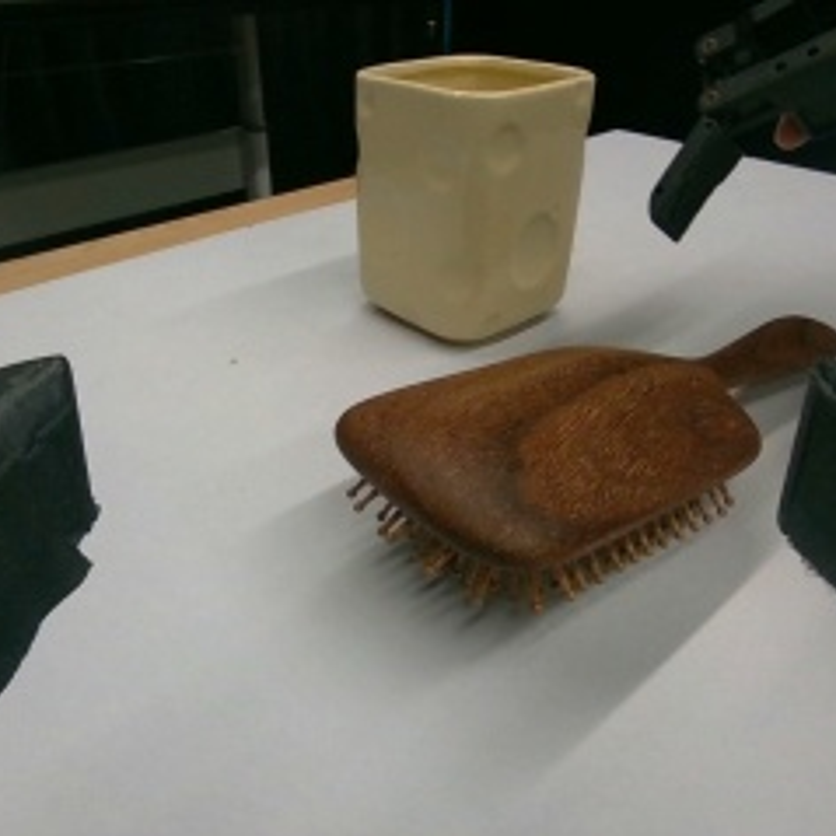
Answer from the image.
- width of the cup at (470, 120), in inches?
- 3.9in
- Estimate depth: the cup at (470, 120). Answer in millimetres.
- 289mm
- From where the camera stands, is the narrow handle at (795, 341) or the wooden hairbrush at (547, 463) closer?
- the wooden hairbrush
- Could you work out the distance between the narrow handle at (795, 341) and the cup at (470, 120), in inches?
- 6.1in
